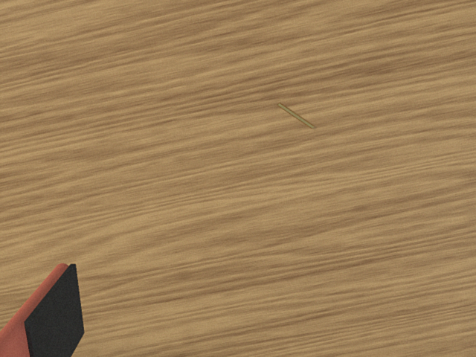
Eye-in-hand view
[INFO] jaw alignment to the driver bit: right by 3 centimetres; up by 1 centimetre
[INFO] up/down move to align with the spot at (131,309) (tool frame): down by 19 centimetres
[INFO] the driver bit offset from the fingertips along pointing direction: 28 centimetres
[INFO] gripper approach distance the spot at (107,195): 28 centimetres
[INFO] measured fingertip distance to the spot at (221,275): 33 centimetres
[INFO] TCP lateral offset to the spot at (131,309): left by 12 centimetres
